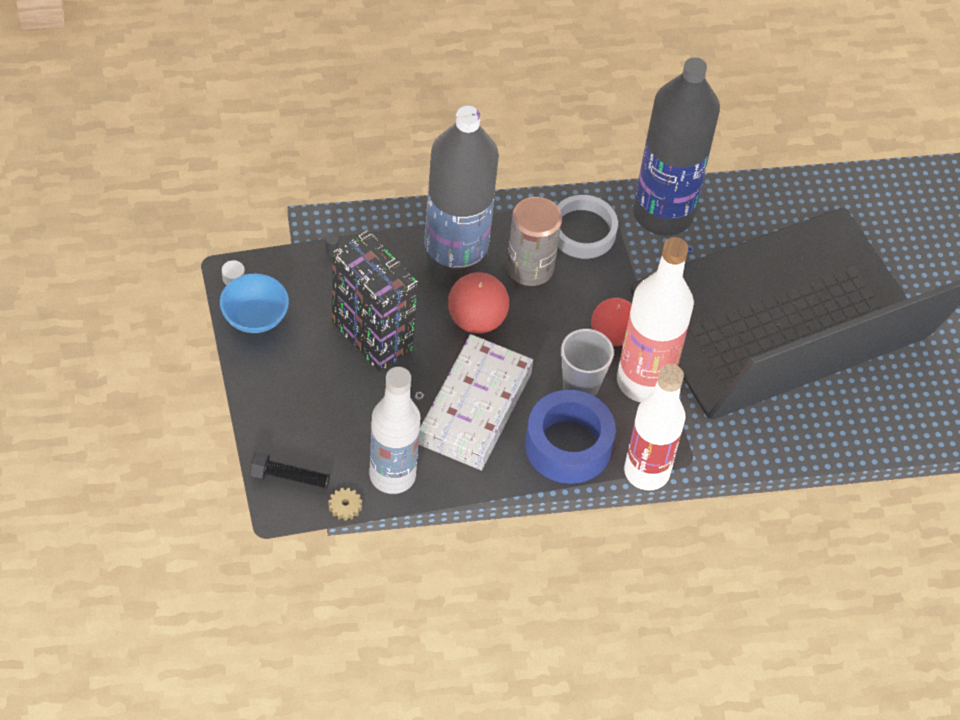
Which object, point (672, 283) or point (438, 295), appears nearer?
point (672, 283)

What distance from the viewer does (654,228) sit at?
3.10 metres

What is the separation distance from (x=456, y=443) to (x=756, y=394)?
15.81 inches

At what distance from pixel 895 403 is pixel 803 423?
0.13 m

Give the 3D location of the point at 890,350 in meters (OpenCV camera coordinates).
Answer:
(0.557, -0.013, 3.016)

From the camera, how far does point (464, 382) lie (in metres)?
2.91

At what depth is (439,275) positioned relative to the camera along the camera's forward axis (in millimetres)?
3031

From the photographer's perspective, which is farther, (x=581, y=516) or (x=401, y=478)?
(x=581, y=516)

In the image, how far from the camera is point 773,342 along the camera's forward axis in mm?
3006

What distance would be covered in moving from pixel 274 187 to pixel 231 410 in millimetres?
1160

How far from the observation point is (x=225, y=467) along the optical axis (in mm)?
3683

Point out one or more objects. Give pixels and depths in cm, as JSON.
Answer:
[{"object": "bottle", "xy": [395, 435], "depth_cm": 273.7}]

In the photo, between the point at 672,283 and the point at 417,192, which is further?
the point at 417,192

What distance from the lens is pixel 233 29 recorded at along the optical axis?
13.782ft

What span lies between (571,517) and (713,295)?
740 mm

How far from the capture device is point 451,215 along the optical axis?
291.0cm

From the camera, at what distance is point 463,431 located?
9.415 feet

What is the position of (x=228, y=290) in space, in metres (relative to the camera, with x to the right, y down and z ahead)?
(-0.337, -0.093, 2.978)
